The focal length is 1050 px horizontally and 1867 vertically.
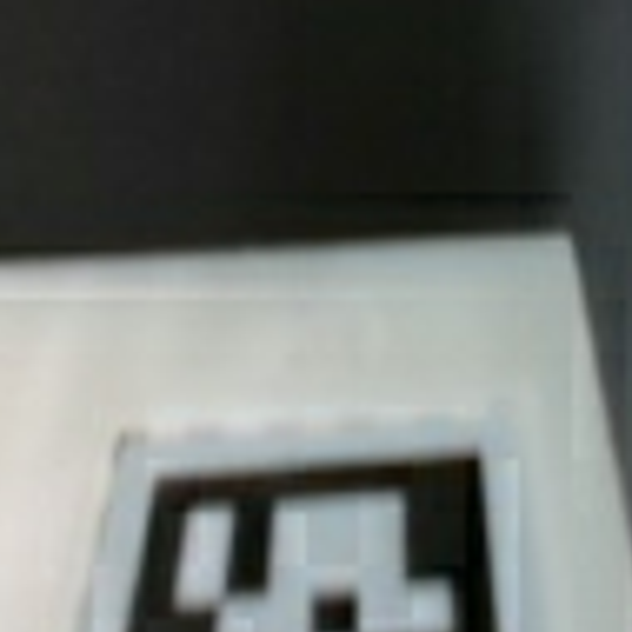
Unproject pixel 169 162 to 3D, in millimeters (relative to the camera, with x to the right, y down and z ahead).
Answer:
(-13, -8, 93)

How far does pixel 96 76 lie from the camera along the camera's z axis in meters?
0.092

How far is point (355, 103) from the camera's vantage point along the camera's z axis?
9.0 centimetres

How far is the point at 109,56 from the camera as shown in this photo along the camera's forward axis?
0.299ft

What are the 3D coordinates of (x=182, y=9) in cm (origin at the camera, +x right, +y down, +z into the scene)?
(-1.1, -1.4, 8.9)

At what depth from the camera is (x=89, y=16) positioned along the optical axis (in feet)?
0.296

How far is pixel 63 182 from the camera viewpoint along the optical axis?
0.095 m

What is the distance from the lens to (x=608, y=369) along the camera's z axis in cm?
9.4

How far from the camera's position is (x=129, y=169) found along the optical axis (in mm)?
94

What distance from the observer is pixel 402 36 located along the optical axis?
0.288 feet

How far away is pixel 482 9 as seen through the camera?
0.284 ft
